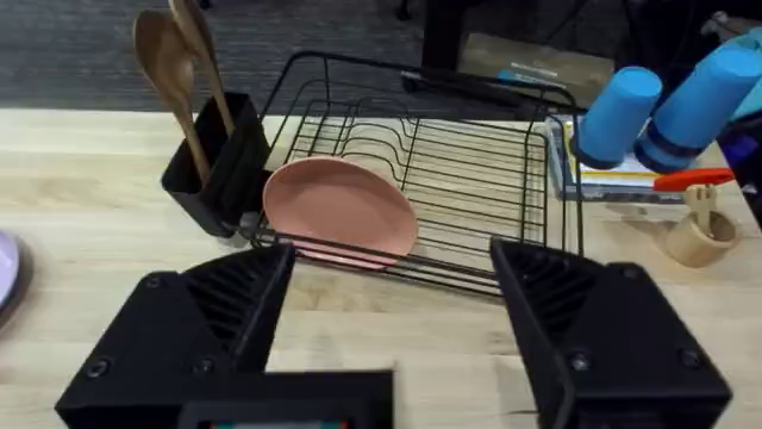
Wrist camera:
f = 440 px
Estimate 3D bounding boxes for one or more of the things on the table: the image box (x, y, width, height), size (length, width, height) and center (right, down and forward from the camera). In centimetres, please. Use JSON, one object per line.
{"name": "small wooden cup", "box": [664, 211, 74, 56], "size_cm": [7.0, 5.2, 5.8], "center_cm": [39.4, 3.6, 53.2]}

